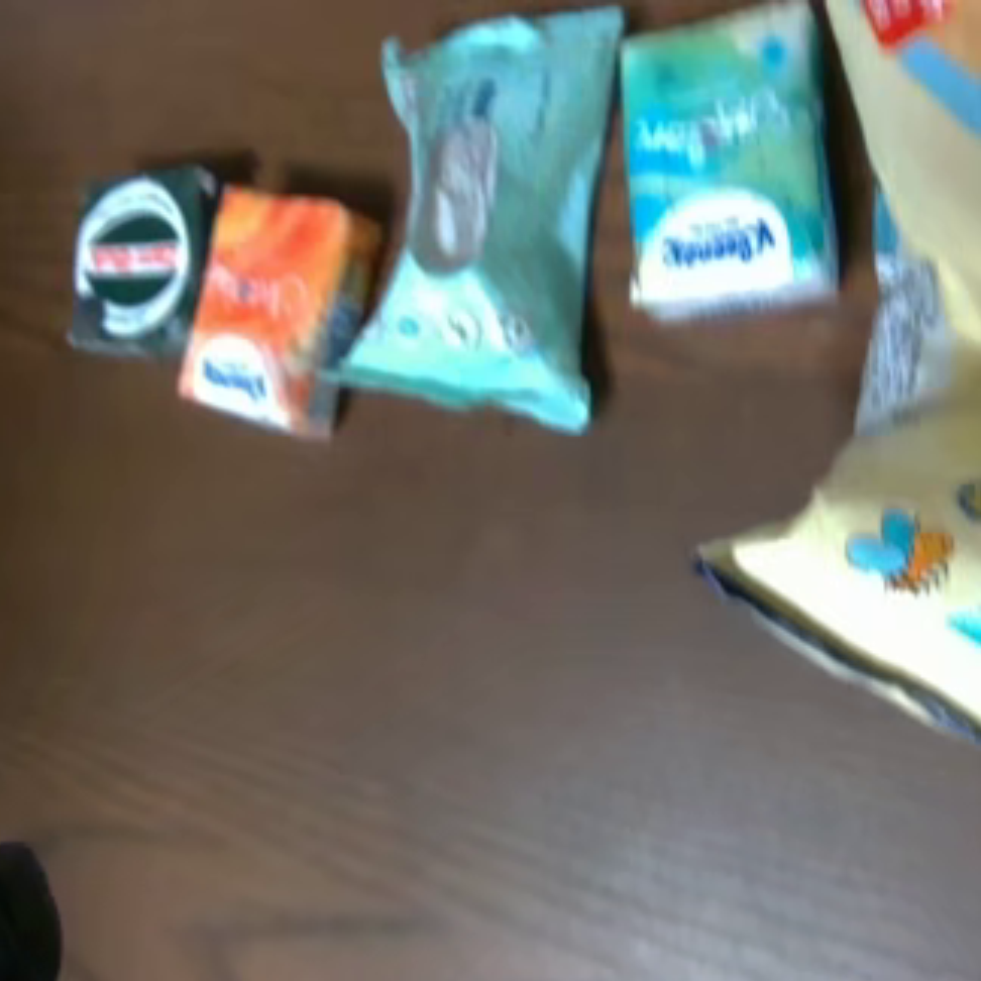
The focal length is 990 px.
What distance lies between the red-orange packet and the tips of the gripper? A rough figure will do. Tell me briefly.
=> Straight-line range from the fingertips to the red-orange packet: 10 inches.
